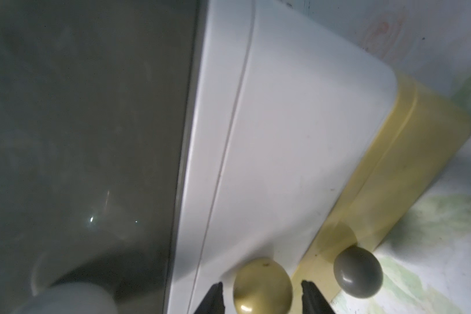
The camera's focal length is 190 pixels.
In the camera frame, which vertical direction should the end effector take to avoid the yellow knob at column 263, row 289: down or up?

Down.

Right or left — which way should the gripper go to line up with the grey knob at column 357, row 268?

Right.

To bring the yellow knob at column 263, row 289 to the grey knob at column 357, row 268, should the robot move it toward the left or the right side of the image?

Right.

